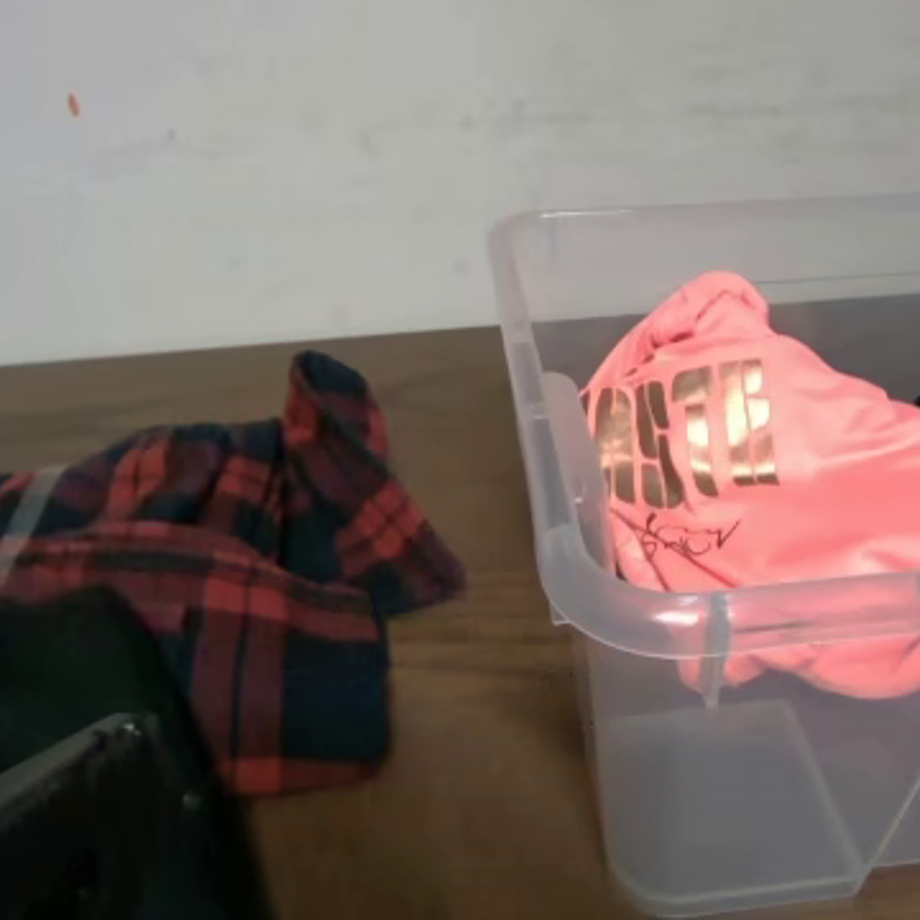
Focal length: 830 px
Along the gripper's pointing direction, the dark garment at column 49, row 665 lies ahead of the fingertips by 0.128 metres.
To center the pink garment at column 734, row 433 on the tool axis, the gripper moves 0.082 metres right and 0.071 metres down.
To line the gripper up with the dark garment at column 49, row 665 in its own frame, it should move 0.150 metres left and 0.095 metres down.
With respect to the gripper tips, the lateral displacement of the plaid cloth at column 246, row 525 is 0.119 metres left.
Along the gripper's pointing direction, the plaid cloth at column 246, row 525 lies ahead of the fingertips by 0.219 metres.
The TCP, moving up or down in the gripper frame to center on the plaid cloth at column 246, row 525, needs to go 0.098 metres down.
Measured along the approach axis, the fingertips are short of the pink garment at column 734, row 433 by 0.248 metres.
